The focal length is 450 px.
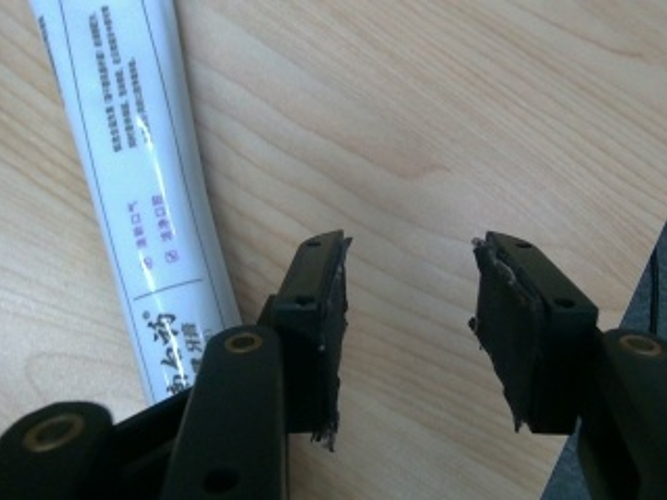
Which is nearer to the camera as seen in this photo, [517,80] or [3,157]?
[3,157]

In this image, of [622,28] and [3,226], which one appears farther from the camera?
[622,28]

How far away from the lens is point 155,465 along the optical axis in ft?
0.207

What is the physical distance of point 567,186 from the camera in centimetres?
17.3

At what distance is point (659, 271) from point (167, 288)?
1.051 metres

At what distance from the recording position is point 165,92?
0.142 metres

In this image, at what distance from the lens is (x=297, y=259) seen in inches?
3.68

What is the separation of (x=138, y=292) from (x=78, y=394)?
46 millimetres

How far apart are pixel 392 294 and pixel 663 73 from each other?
15.7cm

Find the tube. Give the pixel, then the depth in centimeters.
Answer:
(140, 178), 13.2 centimeters

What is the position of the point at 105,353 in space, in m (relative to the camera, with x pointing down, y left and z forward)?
(0.032, 0.071, 0.147)

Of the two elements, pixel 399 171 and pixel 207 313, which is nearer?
pixel 207 313

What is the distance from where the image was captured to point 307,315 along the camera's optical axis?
75 mm

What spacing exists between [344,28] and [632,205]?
13.5 centimetres

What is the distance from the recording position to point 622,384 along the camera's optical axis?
58mm

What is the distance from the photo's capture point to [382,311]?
158 mm

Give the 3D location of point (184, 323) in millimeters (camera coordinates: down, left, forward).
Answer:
(20, 39, 123)

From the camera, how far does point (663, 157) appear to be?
181 mm
